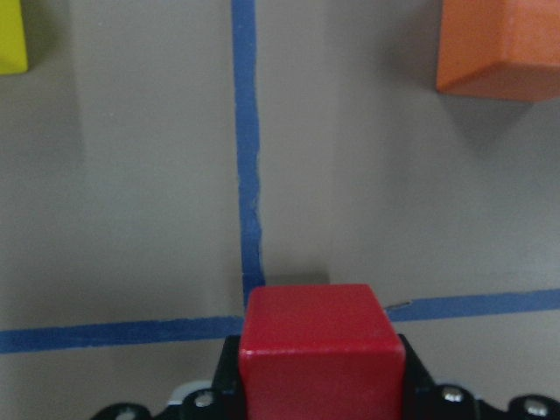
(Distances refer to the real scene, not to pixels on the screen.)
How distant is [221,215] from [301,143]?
0.05 m

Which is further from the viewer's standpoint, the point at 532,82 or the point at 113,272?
the point at 113,272

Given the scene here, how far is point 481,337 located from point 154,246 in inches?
6.06

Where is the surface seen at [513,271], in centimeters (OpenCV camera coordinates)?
(10.6, 2.8, 18.7)

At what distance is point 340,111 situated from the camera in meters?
0.17

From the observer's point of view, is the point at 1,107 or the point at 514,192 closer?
the point at 1,107

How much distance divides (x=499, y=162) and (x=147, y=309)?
0.17m

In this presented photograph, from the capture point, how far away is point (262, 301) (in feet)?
0.49

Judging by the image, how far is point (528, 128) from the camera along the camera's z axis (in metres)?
0.18

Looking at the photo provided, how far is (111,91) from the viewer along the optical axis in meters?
0.17

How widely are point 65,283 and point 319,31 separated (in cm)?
15.1

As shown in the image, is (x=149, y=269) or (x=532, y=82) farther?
(x=149, y=269)

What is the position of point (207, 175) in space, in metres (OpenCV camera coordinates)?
(-0.032, -0.015, 0.172)

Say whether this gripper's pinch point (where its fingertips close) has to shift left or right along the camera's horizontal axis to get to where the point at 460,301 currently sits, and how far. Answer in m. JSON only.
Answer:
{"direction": "right", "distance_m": 0.069}

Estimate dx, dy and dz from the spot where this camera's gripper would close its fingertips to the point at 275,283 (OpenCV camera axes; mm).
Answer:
(-16, -26, 18)

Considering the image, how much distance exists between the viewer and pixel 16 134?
164mm

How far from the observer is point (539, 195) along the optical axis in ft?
0.61

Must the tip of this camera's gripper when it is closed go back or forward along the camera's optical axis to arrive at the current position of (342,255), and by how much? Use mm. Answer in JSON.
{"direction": "forward", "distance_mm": 19}

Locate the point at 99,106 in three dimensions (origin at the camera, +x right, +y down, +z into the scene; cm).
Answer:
(-7.5, -4.3, 16.6)

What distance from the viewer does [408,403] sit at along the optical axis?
12.5 cm

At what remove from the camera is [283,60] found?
171 millimetres

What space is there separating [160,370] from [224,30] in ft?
0.48

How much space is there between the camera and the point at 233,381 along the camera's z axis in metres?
0.12

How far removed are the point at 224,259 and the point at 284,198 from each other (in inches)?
1.46

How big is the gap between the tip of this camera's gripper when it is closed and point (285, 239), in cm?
4.9
